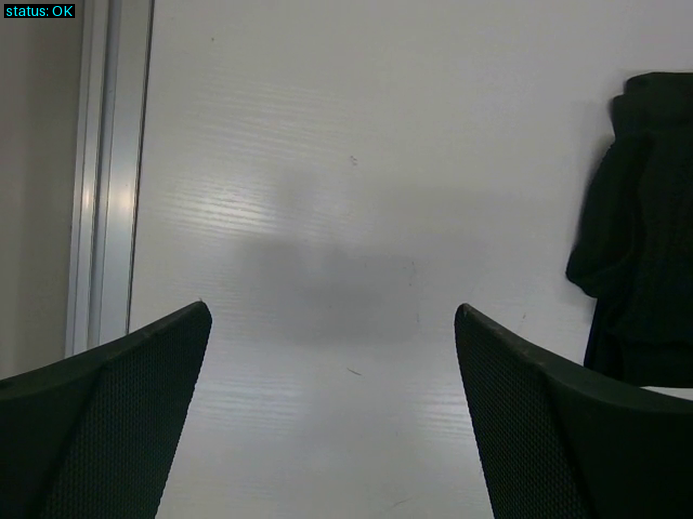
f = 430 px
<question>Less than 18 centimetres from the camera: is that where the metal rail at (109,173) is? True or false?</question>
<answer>false</answer>
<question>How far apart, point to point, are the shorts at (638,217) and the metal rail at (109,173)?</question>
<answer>around 41.6 centimetres</answer>
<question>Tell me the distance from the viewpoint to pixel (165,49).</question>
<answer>around 30.2 centimetres</answer>
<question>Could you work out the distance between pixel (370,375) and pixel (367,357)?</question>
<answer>around 1.6 centimetres</answer>
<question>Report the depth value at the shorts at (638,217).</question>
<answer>around 34.7 centimetres</answer>
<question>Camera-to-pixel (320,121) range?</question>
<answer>around 32.2 centimetres</answer>
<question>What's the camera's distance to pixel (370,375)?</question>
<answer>around 34.8 centimetres</answer>
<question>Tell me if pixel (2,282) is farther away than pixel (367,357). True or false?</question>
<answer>false</answer>
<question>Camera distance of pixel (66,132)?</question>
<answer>around 30.1 centimetres</answer>
